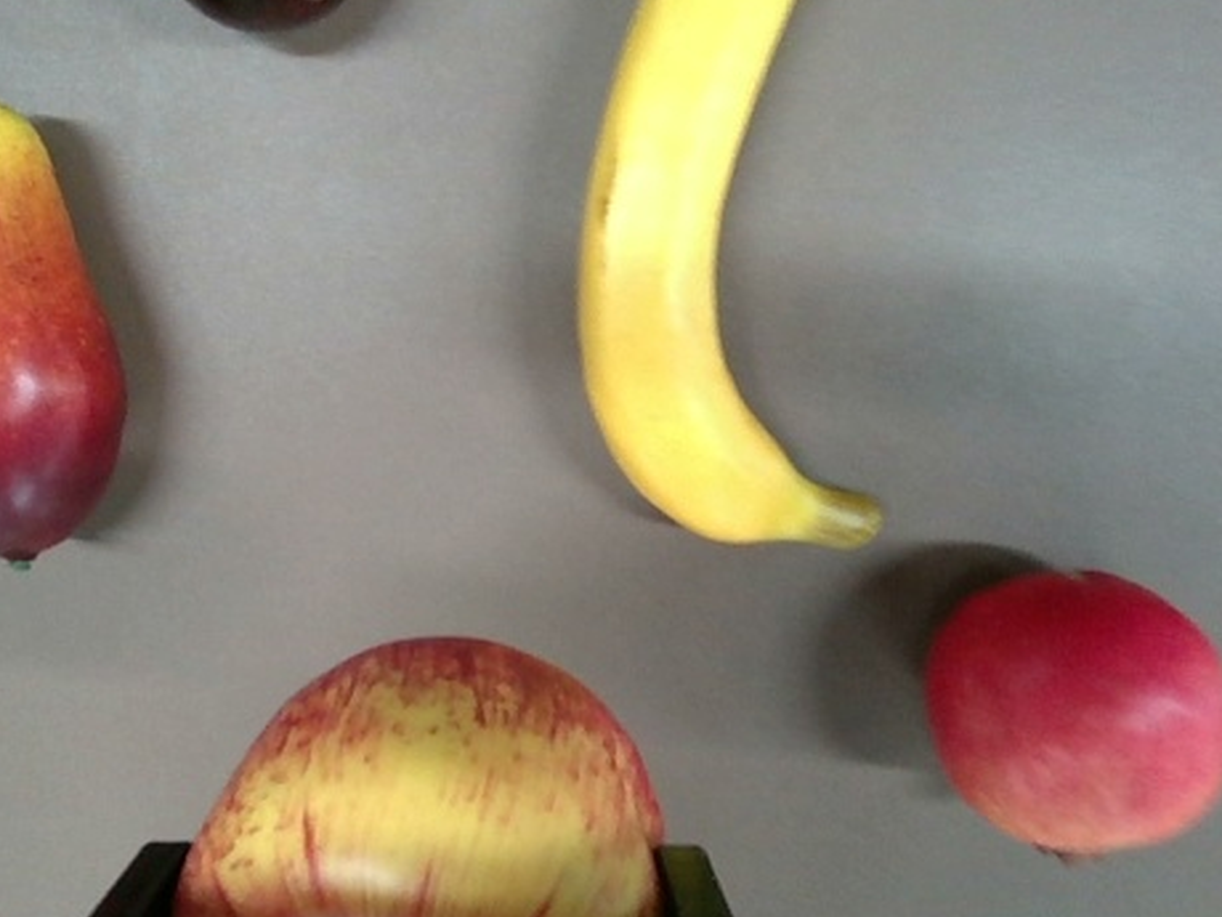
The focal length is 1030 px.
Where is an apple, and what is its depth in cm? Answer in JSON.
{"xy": [421, 897], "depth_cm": 12.5}
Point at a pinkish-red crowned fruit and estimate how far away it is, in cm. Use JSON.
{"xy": [1077, 692], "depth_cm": 26.2}
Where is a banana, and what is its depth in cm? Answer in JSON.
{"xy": [686, 439], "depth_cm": 27.8}
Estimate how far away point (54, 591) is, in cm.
33.5
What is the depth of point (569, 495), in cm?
32.1
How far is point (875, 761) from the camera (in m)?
0.342
